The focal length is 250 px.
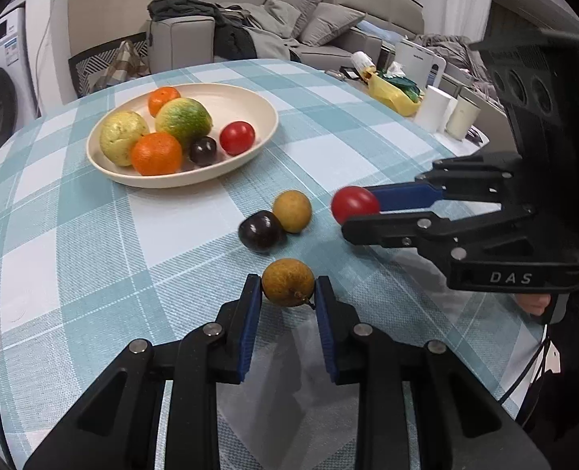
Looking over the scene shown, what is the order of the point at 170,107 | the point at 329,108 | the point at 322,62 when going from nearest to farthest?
the point at 170,107, the point at 329,108, the point at 322,62

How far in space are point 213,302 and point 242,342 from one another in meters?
0.062

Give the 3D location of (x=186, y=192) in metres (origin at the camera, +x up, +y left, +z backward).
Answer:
(0.033, 0.081, -0.182)

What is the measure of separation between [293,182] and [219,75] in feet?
1.015

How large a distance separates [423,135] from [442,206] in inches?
7.00

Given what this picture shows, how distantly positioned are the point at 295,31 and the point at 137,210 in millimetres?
1446

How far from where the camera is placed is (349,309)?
0.097 metres

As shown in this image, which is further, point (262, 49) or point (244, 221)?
point (262, 49)

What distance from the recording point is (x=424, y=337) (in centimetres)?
13.6

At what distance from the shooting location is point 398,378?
58mm

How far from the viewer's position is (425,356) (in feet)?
0.213

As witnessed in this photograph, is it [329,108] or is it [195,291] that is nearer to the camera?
[195,291]

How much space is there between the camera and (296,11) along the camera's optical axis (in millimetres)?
947

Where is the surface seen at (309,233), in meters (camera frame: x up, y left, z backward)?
(0.001, -0.014, -0.176)

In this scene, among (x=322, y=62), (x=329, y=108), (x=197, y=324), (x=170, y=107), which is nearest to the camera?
(x=197, y=324)

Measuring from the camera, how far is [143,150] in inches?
5.94

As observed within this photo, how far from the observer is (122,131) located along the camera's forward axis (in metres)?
0.151

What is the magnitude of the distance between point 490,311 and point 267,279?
0.627ft

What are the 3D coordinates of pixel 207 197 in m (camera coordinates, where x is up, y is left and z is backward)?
(0.029, 0.063, -0.182)

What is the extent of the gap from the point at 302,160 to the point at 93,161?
0.191 metres

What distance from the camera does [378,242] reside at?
135mm

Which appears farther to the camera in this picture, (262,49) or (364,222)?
(262,49)

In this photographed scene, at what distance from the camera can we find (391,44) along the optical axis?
1.385 metres
